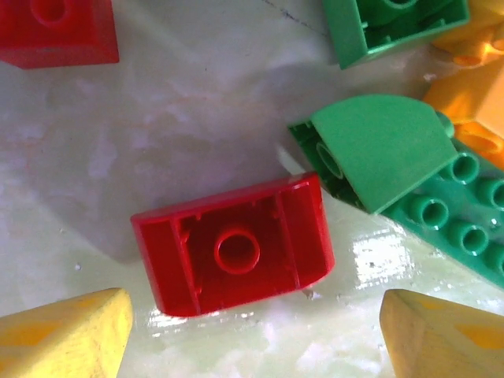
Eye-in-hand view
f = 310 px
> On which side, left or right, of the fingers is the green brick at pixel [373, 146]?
Right.
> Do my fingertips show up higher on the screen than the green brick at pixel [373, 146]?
No.
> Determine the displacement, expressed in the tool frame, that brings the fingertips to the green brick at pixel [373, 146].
Right: 1.2 inches, up: 1.7 inches and forward: 0.3 inches.
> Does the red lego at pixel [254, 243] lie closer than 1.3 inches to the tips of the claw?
Yes.
